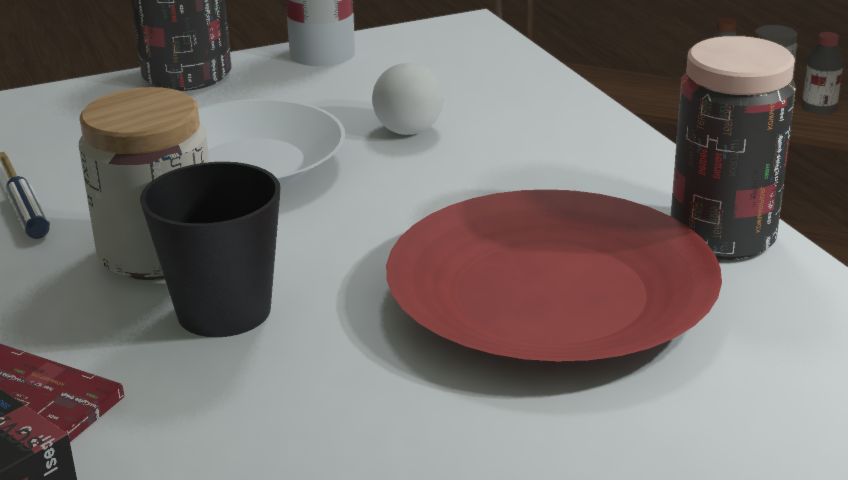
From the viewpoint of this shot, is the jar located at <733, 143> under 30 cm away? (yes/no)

no

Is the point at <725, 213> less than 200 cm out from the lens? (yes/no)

yes

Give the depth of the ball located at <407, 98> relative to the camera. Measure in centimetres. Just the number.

102.9

